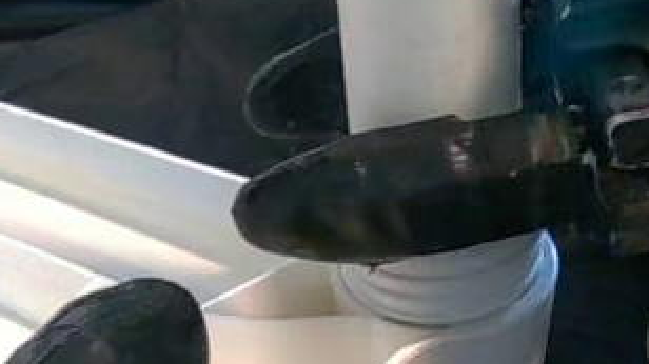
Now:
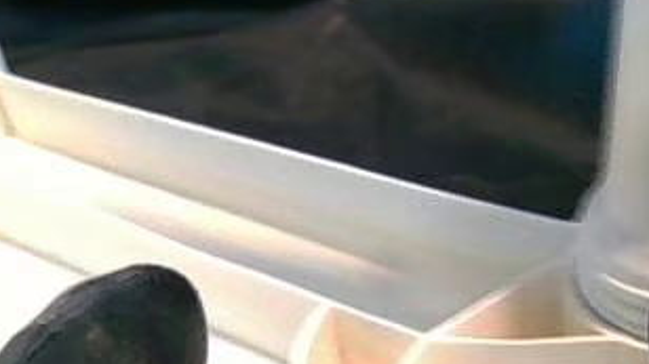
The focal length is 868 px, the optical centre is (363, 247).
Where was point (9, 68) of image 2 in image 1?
out of view
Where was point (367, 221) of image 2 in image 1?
[174, 199]
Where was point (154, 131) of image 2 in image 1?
out of view
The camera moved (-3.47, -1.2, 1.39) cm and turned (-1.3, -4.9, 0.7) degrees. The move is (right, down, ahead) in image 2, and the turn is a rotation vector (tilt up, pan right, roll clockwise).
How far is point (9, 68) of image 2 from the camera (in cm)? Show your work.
In image 1: out of view, so can't triangulate
Depth ≈ 36.3 cm
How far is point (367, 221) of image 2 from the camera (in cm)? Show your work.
In image 1: (174, 199)
Lens distortion: small
Without the rotation = (174, 199) rotated by (1.3, 4.9, -0.7) degrees = (250, 182)
Shift in x = 250 − 367 = -117 px
Pixels from centre = 250 − 363 = -113 px
Depth = (focal length × move right − pixels from centre × move ahead) ÷ shift = (868 × (-3.47) − (-113) × 1.39) ÷ (-117) = (-3011.96 − (-157.07)) ÷ (-117) = -2854.89 ÷ (-117) = 24.4 cm
